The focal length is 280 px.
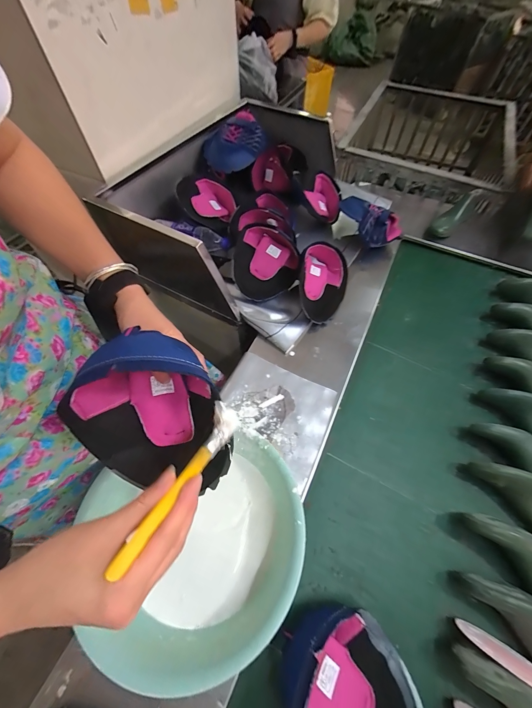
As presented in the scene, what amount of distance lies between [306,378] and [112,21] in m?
0.821

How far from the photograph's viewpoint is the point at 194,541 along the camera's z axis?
45.5cm

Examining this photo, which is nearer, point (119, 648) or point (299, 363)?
point (119, 648)

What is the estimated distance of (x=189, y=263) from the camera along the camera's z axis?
97.2 cm

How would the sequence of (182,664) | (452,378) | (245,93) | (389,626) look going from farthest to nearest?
(245,93) → (452,378) → (389,626) → (182,664)

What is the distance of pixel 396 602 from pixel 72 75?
110.4 centimetres

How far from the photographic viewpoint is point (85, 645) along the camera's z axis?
334mm

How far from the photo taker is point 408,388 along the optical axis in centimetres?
64.7

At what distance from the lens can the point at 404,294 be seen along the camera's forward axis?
0.793 metres

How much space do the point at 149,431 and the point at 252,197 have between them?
0.867m

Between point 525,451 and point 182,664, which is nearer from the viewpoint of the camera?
point 182,664

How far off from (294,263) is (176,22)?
64.1 centimetres

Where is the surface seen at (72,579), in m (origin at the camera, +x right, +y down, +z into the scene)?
(-0.125, 0.147, 0.183)

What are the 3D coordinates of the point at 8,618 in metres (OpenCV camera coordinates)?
(-0.161, 0.167, 0.179)

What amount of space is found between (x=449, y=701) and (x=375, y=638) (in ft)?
0.416

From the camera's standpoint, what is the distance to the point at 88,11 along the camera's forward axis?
529mm

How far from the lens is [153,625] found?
0.390m

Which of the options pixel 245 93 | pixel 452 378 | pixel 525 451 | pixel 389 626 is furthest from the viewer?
pixel 245 93

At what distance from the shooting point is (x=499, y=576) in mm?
461

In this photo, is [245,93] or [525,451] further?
[245,93]

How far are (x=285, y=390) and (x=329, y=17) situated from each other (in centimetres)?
173.6

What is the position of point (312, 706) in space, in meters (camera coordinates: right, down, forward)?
(0.060, 0.453, 0.356)

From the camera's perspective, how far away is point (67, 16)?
0.494 m
